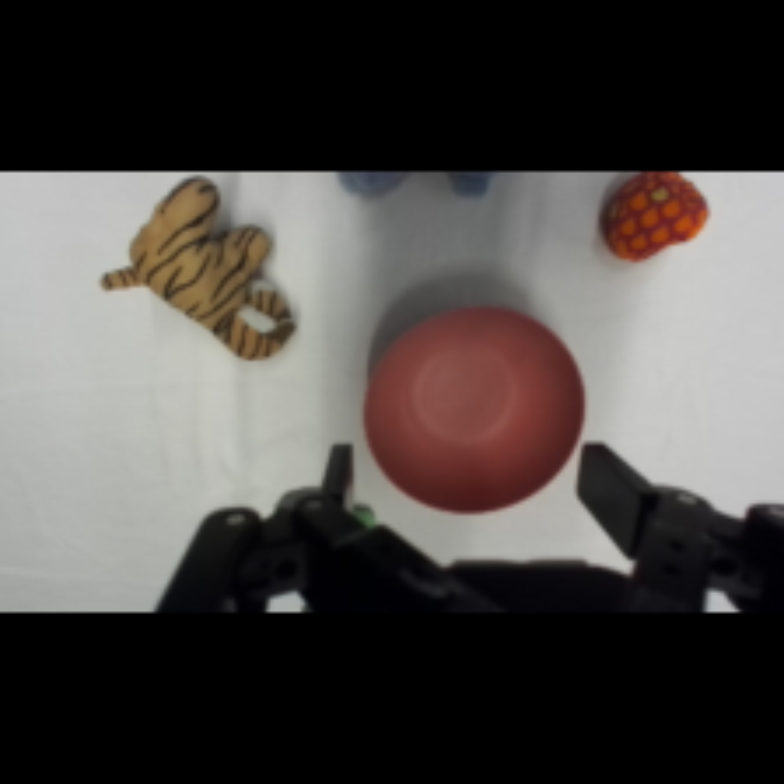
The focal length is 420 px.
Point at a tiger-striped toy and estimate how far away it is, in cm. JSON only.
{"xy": [208, 278], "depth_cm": 30.4}
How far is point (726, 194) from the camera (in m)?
0.34
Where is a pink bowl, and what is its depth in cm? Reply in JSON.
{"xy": [474, 411], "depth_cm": 39.0}
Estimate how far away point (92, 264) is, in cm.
36.3
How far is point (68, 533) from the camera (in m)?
0.44
